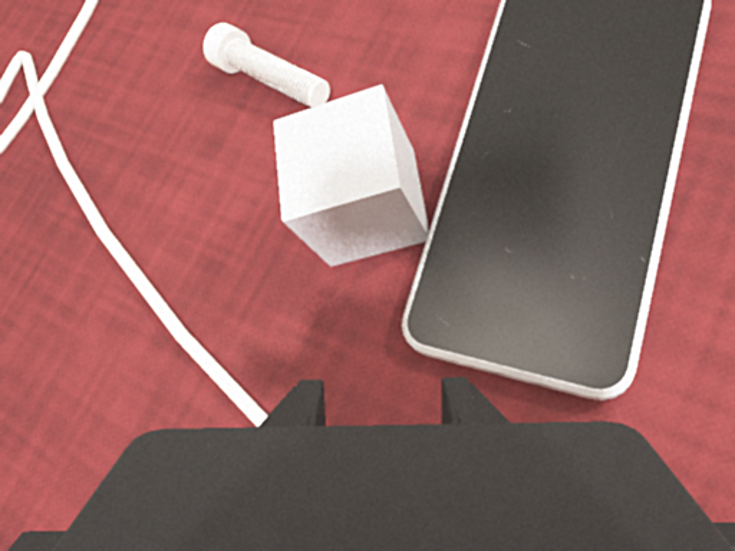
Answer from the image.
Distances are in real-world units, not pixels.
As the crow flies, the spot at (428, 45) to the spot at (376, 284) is ten centimetres.
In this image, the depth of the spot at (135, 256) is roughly twenty-five centimetres.
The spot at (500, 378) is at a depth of nineteen centimetres.
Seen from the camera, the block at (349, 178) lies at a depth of eighteen centimetres.
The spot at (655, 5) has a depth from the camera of twenty-one centimetres.
